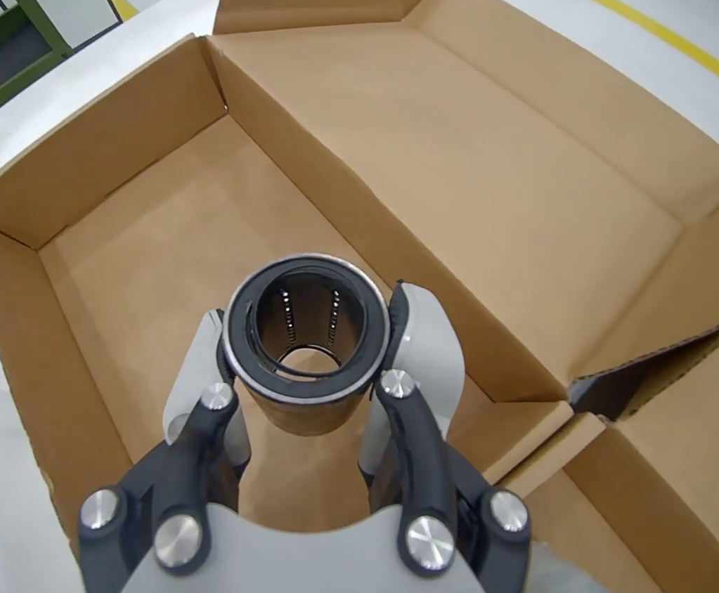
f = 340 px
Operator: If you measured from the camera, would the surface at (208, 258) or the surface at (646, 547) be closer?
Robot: The surface at (646, 547).
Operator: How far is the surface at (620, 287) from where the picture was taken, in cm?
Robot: 17.5 centimeters.
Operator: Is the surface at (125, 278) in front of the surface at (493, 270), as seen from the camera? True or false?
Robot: False.
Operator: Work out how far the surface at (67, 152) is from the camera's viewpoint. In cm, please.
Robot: 21.3 centimeters.
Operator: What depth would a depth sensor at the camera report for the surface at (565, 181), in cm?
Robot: 22.6 centimeters.
